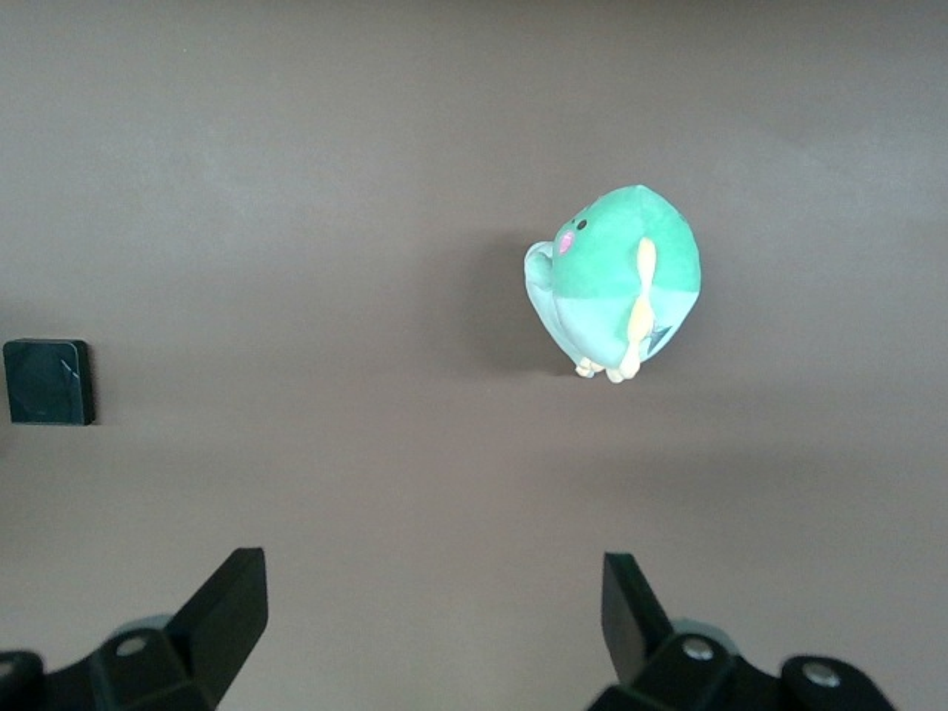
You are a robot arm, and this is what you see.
Question: Let's figure out how wide the plush is.
Options: 17.3cm | 6.8cm | 10.9cm
Answer: 10.9cm

